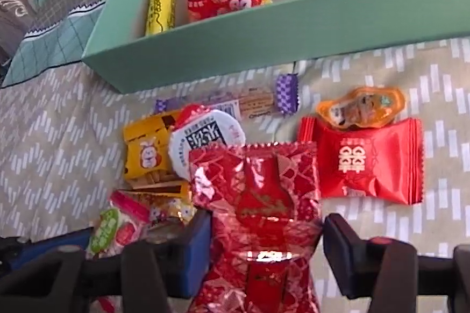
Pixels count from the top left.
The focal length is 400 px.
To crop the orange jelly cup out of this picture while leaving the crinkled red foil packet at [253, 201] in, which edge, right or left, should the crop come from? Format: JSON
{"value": "right"}

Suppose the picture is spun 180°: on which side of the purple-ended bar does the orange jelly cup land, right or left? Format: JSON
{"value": "left"}

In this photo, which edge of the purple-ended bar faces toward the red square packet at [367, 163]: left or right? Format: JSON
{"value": "right"}

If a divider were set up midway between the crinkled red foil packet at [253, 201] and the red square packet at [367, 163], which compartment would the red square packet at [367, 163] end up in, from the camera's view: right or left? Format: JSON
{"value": "right"}

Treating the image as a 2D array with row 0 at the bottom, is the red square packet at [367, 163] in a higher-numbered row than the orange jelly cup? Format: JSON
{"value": "no"}

